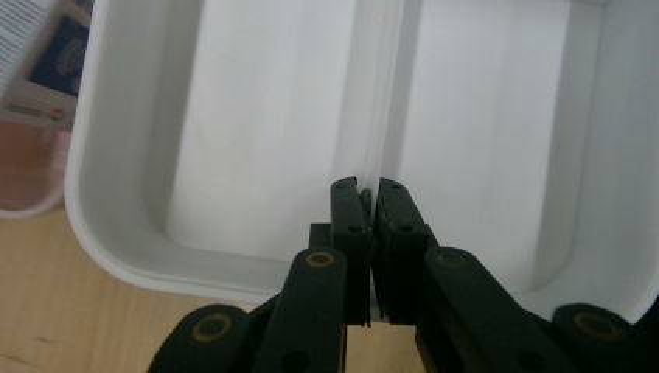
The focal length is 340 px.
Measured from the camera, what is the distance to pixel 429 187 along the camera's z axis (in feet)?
0.643

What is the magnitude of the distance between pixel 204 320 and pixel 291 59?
0.554 feet

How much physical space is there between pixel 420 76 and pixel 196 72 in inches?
5.16

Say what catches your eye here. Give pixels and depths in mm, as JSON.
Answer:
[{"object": "tray", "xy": [257, 117], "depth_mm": 196}]

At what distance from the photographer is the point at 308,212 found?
191 millimetres

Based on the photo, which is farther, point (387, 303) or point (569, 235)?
point (569, 235)

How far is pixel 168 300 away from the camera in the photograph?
0.842 feet

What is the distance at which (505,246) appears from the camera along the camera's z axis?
0.195m

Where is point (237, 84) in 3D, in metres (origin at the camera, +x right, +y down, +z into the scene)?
(-0.054, -0.060, 0.197)

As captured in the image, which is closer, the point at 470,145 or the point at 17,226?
the point at 470,145

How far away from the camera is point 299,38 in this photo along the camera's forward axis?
19.7 centimetres

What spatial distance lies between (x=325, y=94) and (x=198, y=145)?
0.261ft

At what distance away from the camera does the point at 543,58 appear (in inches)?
7.77

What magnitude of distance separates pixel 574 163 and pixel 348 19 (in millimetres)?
156

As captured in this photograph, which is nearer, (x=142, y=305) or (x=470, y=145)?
(x=470, y=145)

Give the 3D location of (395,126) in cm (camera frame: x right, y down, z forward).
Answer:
(3.8, -3.5, 19.5)

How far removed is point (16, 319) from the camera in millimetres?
266

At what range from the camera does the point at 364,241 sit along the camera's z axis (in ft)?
0.266
